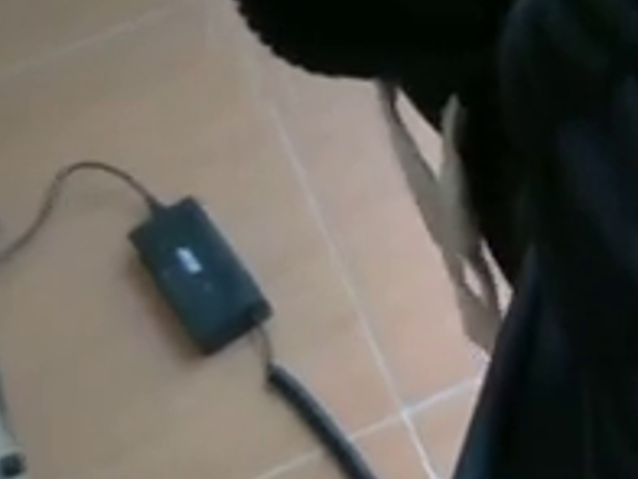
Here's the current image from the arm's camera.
[request] What's farther from the viewpoint: pixel (131, 470) or pixel (151, 76)?
[reply] Pixel (151, 76).
[request] Is pixel (239, 219) less than 100 centimeters from the camera? (yes/no)
[reply] No.
[request] For this image, determine the depth of pixel (284, 177). Give it in cm.
[reply] Approx. 150 centimeters.
[request] Looking at this photo, what's the depth of pixel (213, 347), in cm?
[reply] Approx. 137 centimeters.
[request] Camera distance of pixel (304, 324), in cm?
[reply] Approx. 136 centimeters.
[request] I need the actual distance from pixel (213, 347) to pixel (284, 177), not the on-screen one. Give it in cm.
[reply] Approx. 27 centimeters.
[request] Let me know the depth of pixel (11, 281). Give it in cm.
[reply] Approx. 153 centimeters.
